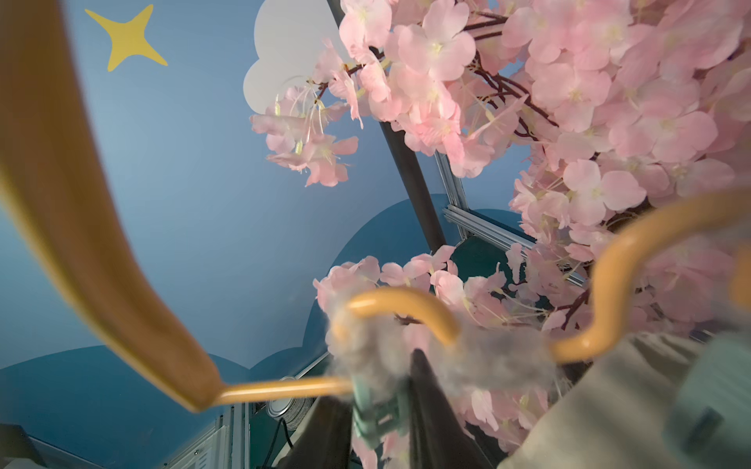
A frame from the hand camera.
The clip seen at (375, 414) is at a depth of 7cm.
